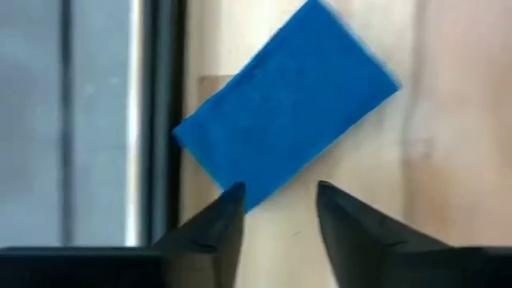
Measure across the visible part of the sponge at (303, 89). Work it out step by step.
Physical size ≈ 9.3 cm
Opposite edges: (211, 175), (357, 40)
Size in the image = √((357 - 211)² + (175 - 40)²) = 199 px
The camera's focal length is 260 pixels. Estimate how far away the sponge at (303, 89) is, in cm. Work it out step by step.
Distance = focal length · physical size / size in the image = 260 · 9.3 / 199 = 12.2 cm
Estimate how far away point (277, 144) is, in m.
0.123
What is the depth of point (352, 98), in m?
0.119
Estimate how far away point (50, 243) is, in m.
0.198
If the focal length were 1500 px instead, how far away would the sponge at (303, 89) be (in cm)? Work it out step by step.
Distance = focal length · physical size / size in the image = 1500 · 9.3 / 199 = 70.1 cm
